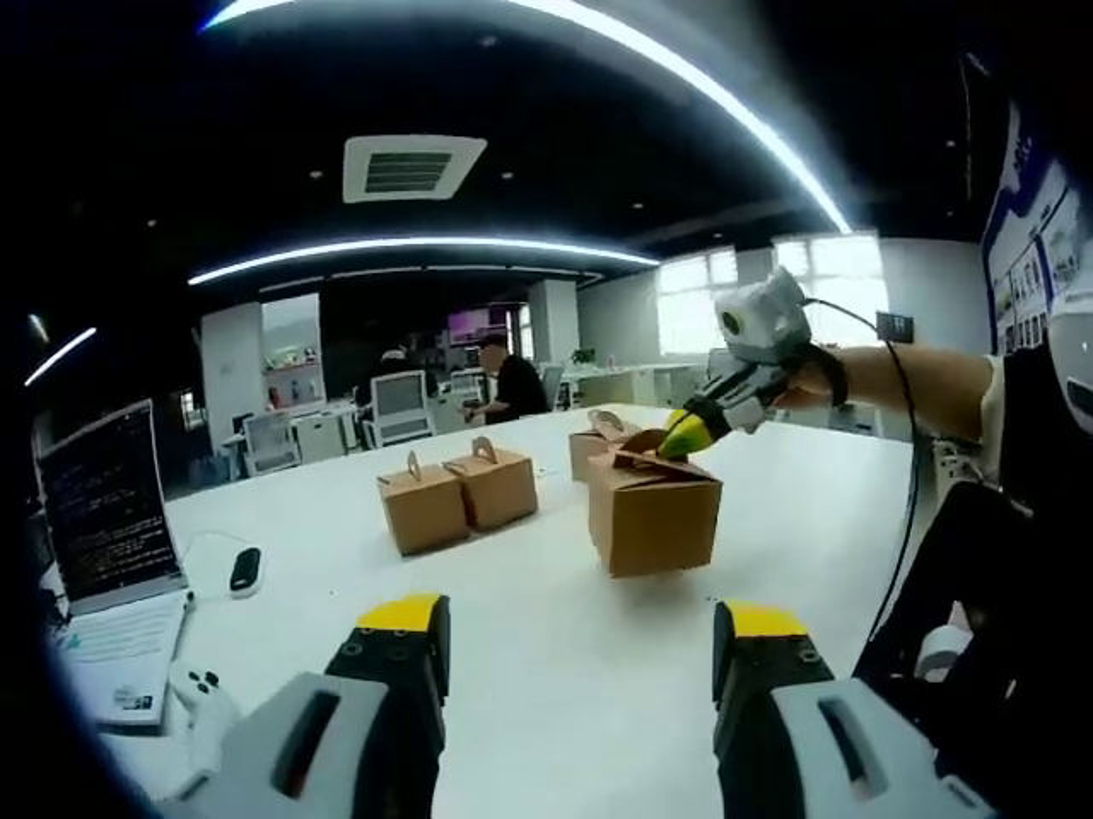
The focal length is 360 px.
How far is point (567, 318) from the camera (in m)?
6.406
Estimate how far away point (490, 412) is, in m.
2.560
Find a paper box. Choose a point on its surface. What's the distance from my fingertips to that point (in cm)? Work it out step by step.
Where the fingertips would meet: at (566, 579), depth ≈ 12.4 cm
Paper box: at (496, 476), depth ≈ 46.0 cm
Forward = object depth - fingertip depth = 46.0 - 12.4 = 33.6 cm
Right of the fingertips ≈ -9.7 cm
Down from the fingertips ≈ -0.4 cm
Straight-line distance = √(forward² + right² + down²) = √(33.6² + (-9.7)² + (-0.4)²) = 35.0 cm
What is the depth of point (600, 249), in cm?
454.2
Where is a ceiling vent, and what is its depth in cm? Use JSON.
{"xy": [407, 166], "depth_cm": 171.1}
